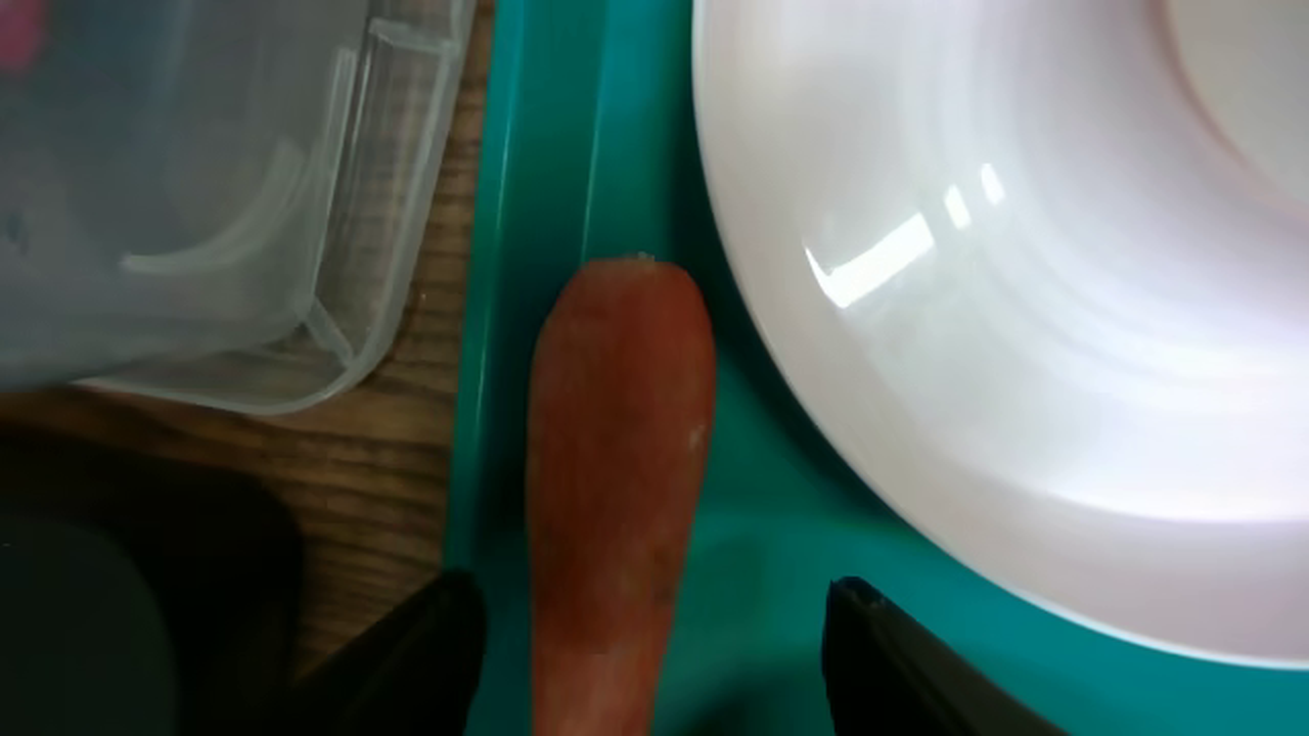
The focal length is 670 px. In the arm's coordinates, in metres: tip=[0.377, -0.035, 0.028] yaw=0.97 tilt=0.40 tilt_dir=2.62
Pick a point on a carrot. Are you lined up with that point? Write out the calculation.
Carrot: pixel (620, 411)
Spot straight below the gripper: (652, 584)
Error right in the image ≈ -0.005 m
Error up in the image ≈ 0.027 m
Image right, in the arm's axes = (cos(yaw), sin(yaw)) = (cos(0.97), sin(0.97)) = (0.565, 0.825)
Image up, in the arm's axes = (-sin(yaw), cos(yaw)) = (-0.825, 0.565)
Move = error right × image right + error up × image up = -0.005 × (0.565, 0.825) + 0.027 × (-0.825, 0.565) = (-0.025, 0.011) m
New position = tip + move = (0.377, -0.035) + (-0.025, 0.011) = (0.352, -0.024) m
Length of the move = √((-0.025)² + 0.011²) = 0.027 m
Lined up (within 0.02 m)? 0.027 ≥ 0.02, so no
